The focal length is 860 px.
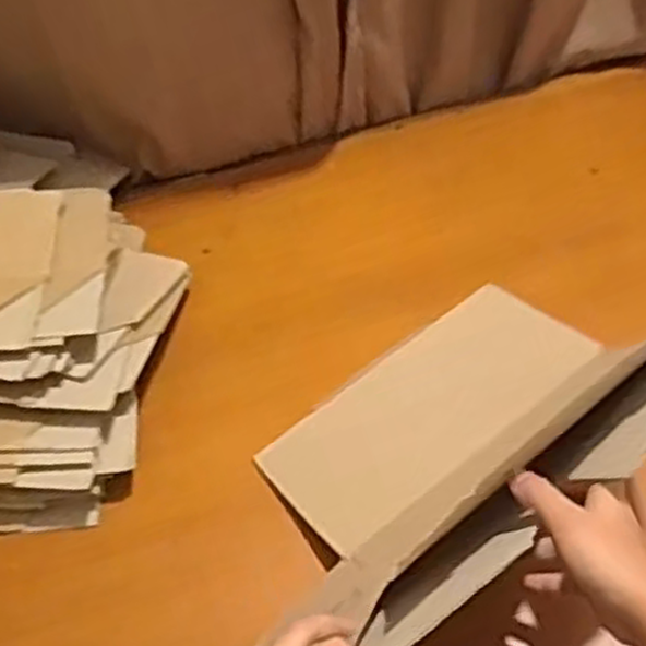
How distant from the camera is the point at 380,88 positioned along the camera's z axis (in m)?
0.962

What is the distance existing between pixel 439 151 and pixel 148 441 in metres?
0.449

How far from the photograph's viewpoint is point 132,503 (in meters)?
0.698

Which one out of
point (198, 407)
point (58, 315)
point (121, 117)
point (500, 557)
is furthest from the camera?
point (121, 117)

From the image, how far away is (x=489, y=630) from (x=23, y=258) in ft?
1.567

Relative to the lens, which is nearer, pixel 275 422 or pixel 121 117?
pixel 275 422

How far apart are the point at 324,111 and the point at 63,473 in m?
0.481

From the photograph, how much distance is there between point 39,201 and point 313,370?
11.28 inches

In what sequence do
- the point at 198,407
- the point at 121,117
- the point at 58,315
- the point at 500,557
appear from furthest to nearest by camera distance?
1. the point at 121,117
2. the point at 198,407
3. the point at 58,315
4. the point at 500,557

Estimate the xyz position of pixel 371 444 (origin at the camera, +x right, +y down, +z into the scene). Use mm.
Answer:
(39, 97, 681)

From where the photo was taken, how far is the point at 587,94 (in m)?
0.976

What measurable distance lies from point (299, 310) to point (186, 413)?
0.506ft

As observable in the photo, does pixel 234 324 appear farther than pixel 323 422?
Yes

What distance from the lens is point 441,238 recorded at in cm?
87.8

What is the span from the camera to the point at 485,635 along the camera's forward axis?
60.5cm

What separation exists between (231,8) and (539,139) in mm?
353

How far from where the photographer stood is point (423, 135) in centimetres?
96.8

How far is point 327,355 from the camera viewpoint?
812 millimetres

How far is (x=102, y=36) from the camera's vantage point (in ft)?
2.506

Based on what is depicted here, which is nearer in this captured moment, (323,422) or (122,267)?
(323,422)

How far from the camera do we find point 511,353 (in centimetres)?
70.2

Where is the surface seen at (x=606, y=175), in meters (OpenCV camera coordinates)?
(0.289, -0.150, 0.897)

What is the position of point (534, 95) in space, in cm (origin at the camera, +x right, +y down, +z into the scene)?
(23.5, -25.2, 98.3)
